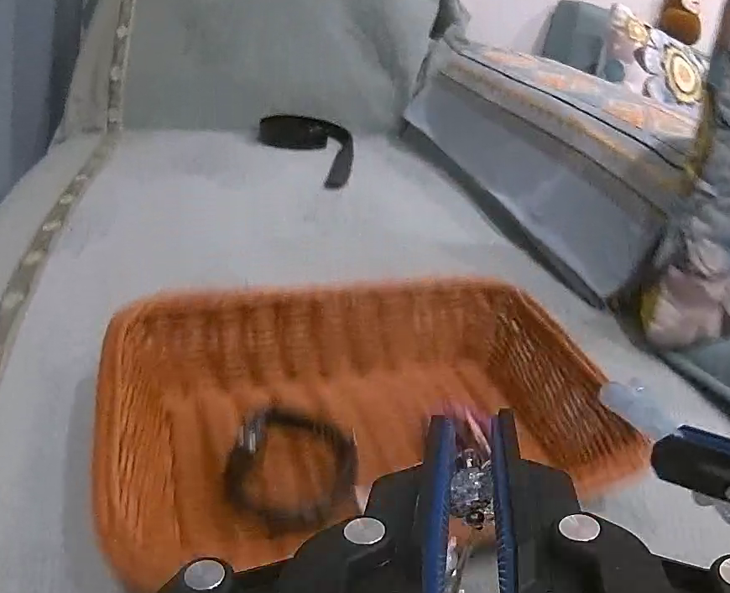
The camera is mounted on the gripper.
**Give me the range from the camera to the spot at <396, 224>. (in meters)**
Depth: 0.638 meters.

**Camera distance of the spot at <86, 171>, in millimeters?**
That's 699 millimeters.

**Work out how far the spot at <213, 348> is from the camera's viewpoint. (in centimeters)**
That's 32.3 centimeters.

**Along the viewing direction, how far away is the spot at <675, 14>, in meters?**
1.252 meters, roughly.

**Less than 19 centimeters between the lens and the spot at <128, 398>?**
Nope.

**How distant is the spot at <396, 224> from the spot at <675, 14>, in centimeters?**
Straight line: 138.2 centimeters.

